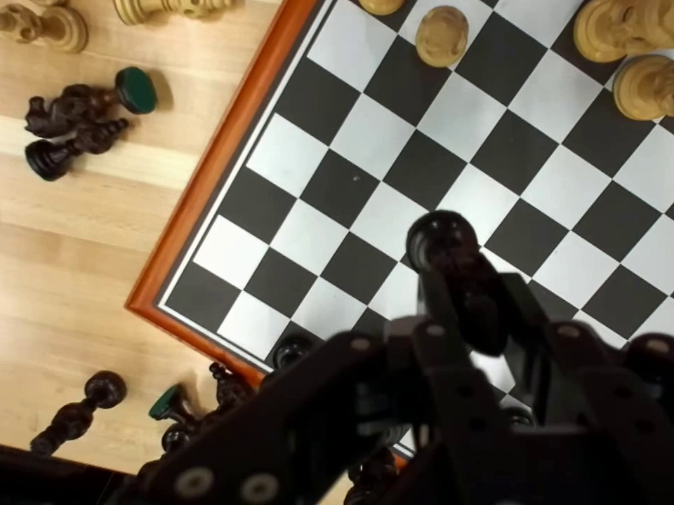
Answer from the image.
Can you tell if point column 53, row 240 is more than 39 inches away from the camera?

nope

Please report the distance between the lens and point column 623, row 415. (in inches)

approximately 3.4 inches

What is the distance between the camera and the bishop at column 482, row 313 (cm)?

approximately 14.8 centimetres

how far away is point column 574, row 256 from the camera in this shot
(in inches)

approximately 12.7 inches

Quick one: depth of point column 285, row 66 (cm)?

approximately 32.1 centimetres

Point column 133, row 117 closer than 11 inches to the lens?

nope

